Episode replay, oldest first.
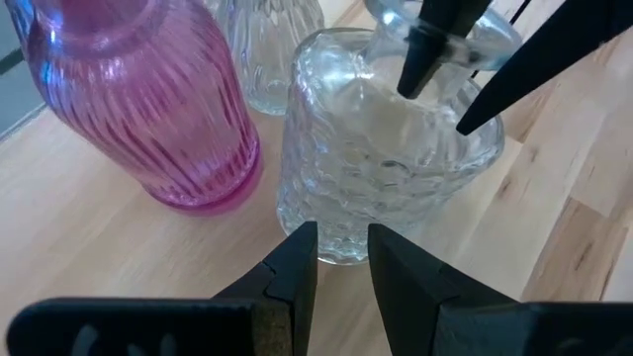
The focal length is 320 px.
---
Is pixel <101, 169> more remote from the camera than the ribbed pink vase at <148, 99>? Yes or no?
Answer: Yes
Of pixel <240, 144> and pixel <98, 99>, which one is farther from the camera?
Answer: Farther: pixel <240, 144>
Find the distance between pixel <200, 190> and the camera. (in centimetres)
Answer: 15.1 cm, roughly.
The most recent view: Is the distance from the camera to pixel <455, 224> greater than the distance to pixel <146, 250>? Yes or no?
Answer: Yes
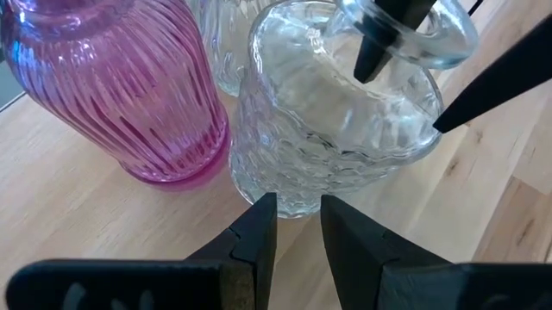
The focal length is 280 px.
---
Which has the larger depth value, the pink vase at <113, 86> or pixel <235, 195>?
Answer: Pixel <235, 195> is more distant.
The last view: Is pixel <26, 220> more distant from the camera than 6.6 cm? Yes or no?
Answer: Yes
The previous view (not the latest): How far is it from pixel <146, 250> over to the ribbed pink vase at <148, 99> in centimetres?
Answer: Estimated: 9.8 cm.
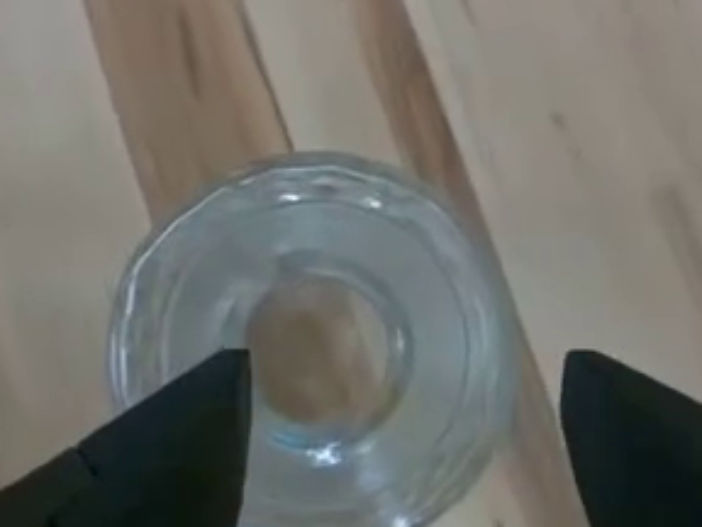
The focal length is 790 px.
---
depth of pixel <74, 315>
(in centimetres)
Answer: It's 21.2 cm away.
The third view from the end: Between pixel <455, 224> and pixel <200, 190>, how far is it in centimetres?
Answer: ~16.9 cm
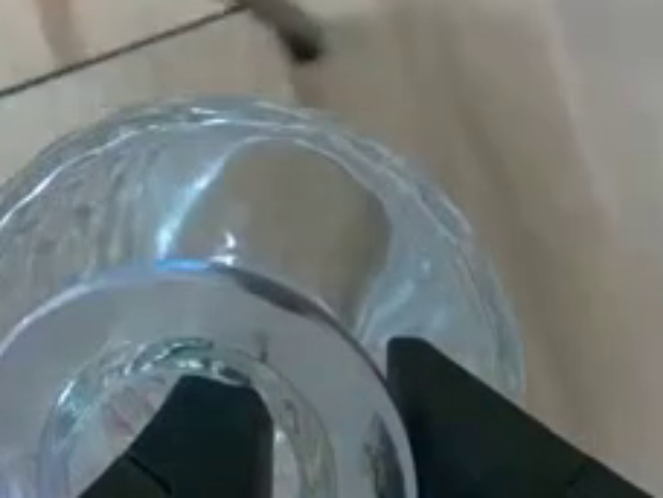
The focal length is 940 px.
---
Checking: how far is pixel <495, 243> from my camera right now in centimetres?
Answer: It's roughly 26.1 cm from the lens.
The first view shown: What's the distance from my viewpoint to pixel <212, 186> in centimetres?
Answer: Roughly 15.2 cm from the viewpoint.
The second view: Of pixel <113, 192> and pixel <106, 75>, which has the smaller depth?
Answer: That's pixel <106, 75>.
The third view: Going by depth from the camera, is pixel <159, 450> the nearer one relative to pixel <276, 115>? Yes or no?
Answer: Yes
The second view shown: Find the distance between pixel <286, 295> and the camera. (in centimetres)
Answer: About 18.4 cm.
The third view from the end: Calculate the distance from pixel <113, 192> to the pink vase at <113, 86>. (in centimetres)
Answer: My estimate is 9.6 cm.
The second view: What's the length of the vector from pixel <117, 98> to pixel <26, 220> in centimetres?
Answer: Straight line: 12.1 cm.
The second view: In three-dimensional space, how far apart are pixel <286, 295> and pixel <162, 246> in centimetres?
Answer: That's roughly 8.7 cm.
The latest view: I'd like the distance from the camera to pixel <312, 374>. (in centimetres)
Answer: Around 10.1 cm.
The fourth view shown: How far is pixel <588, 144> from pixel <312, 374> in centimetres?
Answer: ~17.3 cm
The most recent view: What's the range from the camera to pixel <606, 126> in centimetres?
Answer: Maybe 25.3 cm.
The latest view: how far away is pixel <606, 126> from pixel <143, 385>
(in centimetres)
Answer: Straight line: 18.4 cm.
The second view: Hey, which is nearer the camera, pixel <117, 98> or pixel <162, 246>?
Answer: It's pixel <117, 98>.
